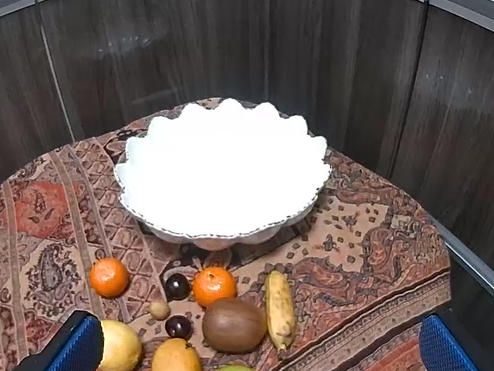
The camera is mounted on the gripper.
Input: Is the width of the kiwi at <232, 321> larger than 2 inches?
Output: Yes.
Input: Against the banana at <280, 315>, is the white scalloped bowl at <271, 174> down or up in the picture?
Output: Up.
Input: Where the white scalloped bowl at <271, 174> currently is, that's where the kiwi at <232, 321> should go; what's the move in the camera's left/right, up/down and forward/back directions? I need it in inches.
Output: 1.6 inches right; 5.9 inches up; 7.9 inches forward.
